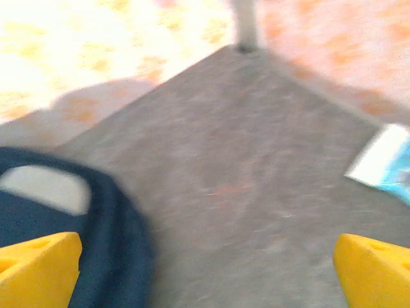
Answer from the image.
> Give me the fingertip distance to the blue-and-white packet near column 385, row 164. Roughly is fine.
26 centimeters.
